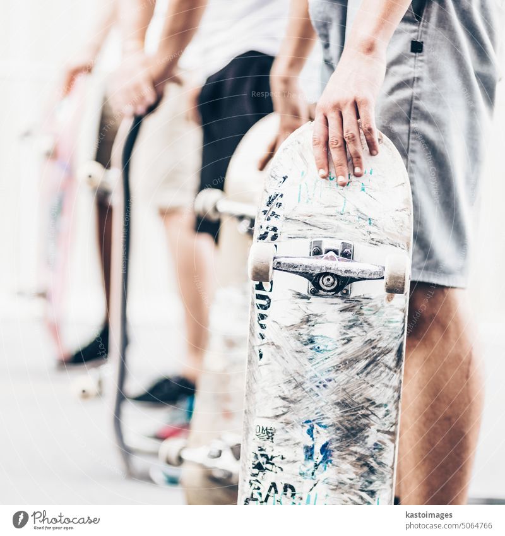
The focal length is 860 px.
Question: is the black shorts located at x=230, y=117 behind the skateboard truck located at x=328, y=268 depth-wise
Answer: yes

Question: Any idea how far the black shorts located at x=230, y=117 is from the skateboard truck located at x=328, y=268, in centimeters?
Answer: Straight line: 42.6 cm.

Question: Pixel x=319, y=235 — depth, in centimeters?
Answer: Its depth is about 132.4 cm.

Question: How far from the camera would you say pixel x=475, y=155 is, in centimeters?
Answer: Its depth is about 146.6 cm.

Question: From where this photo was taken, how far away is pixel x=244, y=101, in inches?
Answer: Around 60.4 in.

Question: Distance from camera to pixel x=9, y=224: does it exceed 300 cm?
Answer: no

